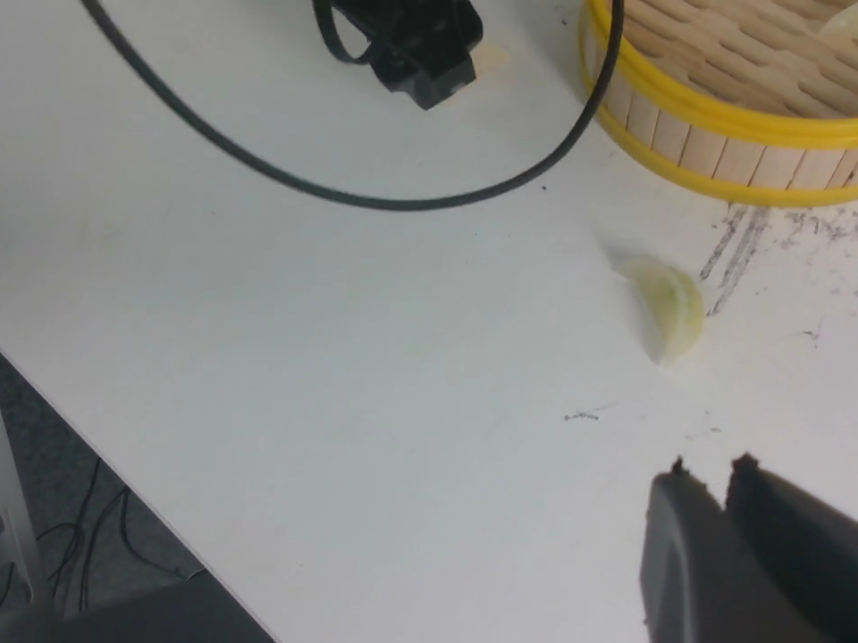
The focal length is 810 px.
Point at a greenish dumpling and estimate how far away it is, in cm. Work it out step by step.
Pixel: (669, 304)
Edges: (649, 259), (690, 348)
Size in pixels = √((690 - 649)² + (348 - 259)²) = 98 px
Physical size ≈ 5.1 cm
Depth = focal length · physical size / size in pixels = 810 · 5.1 / 98 = 42.2 cm
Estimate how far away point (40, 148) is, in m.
0.548
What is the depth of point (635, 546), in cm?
38.5
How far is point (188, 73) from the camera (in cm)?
55.4
